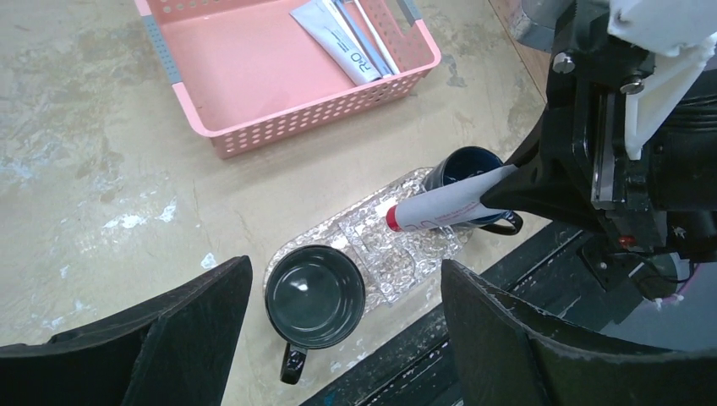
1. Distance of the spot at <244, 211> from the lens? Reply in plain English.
The camera's distance to the spot at <244, 211> comes out to 0.416m.
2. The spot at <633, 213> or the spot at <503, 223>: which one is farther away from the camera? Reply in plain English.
In this photo, of the spot at <633, 213> and the spot at <503, 223>, the more distant one is the spot at <503, 223>.
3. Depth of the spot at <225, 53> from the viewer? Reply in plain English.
The spot at <225, 53> sits 0.456m from the camera.
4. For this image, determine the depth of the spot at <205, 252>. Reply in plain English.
The distance from the camera to the spot at <205, 252> is 0.394m.
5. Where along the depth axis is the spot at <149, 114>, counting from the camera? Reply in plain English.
Relative to the camera, the spot at <149, 114> sits at a depth of 0.416m.
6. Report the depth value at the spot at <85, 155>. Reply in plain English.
Relative to the camera, the spot at <85, 155> sits at a depth of 0.389m.
